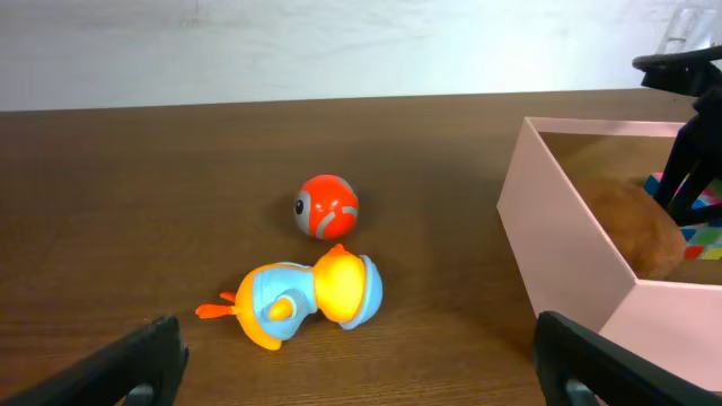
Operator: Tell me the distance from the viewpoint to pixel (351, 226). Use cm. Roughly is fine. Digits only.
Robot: 33
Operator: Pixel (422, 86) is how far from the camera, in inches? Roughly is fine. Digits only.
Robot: 24
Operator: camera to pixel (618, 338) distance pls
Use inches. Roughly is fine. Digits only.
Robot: 8
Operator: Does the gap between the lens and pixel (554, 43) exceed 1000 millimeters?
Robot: no
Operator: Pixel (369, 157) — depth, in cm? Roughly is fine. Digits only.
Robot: 46
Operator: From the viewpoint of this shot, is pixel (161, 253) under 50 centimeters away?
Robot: yes
